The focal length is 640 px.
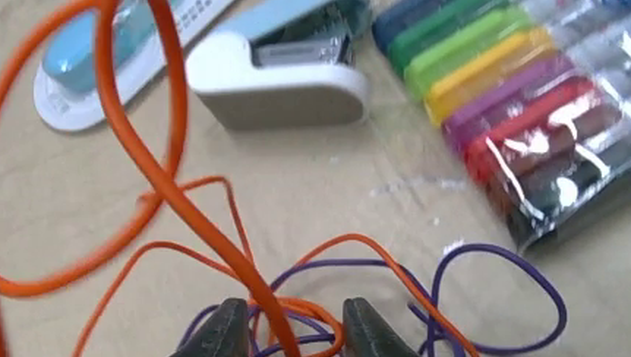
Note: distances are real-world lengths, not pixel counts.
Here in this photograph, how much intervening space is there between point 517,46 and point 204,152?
0.12 metres

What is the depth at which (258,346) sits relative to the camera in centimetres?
19.5

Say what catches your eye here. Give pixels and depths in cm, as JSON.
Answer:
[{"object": "marker pack", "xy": [548, 72], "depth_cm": 19.0}, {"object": "stapler", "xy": [283, 50], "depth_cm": 22.3}]

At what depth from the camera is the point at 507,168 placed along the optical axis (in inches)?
7.09

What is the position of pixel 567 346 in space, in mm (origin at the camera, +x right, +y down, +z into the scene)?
(66, 44, 164)

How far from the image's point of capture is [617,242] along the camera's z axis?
0.17 meters

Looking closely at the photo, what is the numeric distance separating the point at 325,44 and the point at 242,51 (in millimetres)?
29

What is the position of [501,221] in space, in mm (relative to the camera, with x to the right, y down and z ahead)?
(53, 13, 184)

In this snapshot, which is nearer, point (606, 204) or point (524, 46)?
point (606, 204)

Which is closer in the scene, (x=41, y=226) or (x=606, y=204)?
(x=606, y=204)

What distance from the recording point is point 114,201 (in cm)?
24.9

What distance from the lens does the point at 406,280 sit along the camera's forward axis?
18.6cm

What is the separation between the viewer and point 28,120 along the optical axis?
0.961ft

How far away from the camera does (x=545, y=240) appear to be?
0.569 ft

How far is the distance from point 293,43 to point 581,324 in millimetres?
132

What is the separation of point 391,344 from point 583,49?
0.12 m

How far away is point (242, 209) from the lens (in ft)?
0.73

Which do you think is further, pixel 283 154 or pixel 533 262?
pixel 283 154
